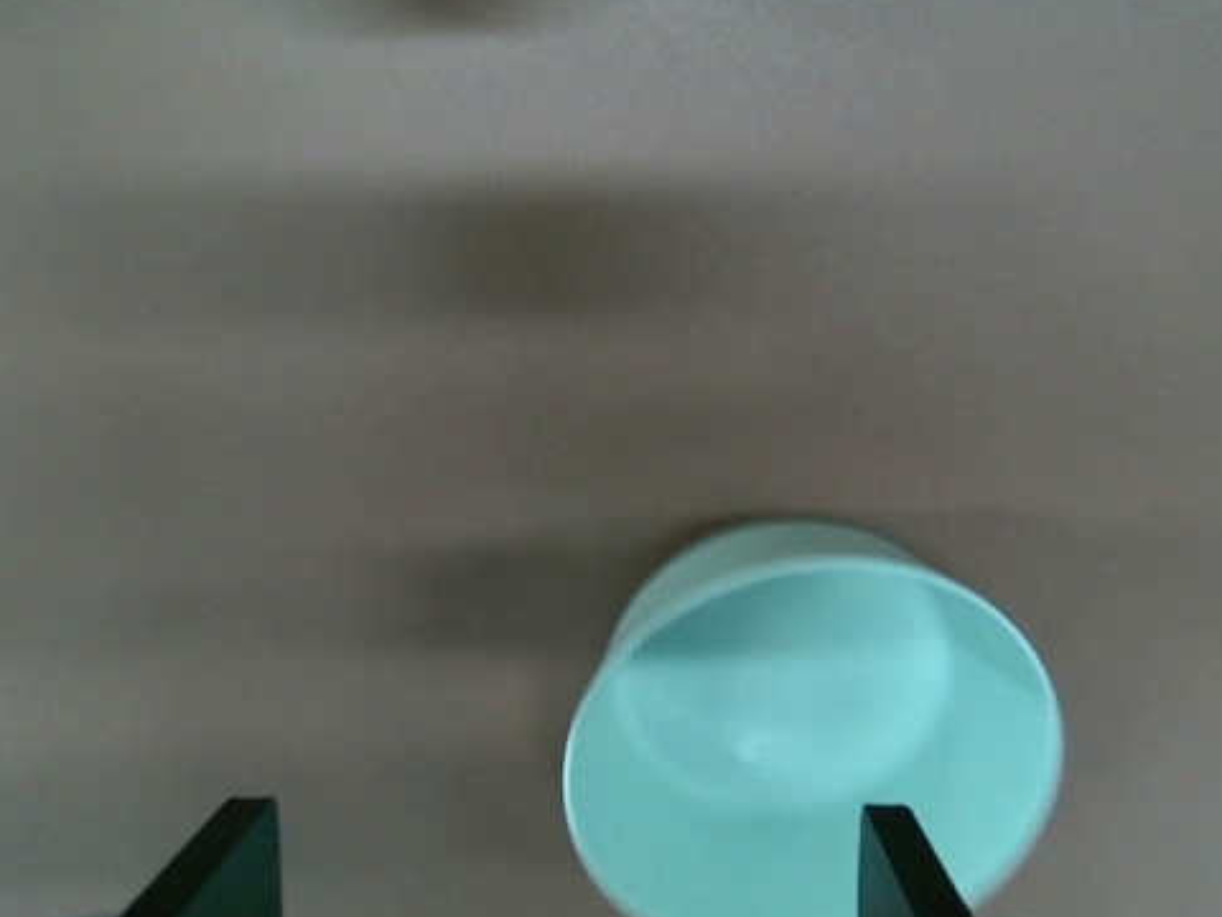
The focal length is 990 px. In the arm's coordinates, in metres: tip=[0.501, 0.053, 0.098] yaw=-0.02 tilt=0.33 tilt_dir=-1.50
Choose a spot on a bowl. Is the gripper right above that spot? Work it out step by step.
Bowl: at (815, 742)
Where the gripper would land: (583, 524)
Error right in the image ≈ 0.065 m
Error up in the image ≈ -0.075 m
Image right, in the arm's axes = (cos(yaw), sin(yaw)) = (cos(-0.02), sin(-0.02)) = (1.000, -0.020)
Image up, in the arm's axes = (-sin(yaw), cos(yaw)) = (0.020, 1.000)
Move = error right × image right + error up × image up = 0.065 × (1.000, -0.020) + (-0.075) × (0.020, 1.000) = (0.064, -0.076) m
New position = tip + move = (0.501, 0.053) + (0.064, -0.076) = (0.565, -0.023) m
Distance to move = √(0.064² + (-0.076)²) = 0.099 m
Lined up (within 0.02 m)? 0.099 ≥ 0.02, so no
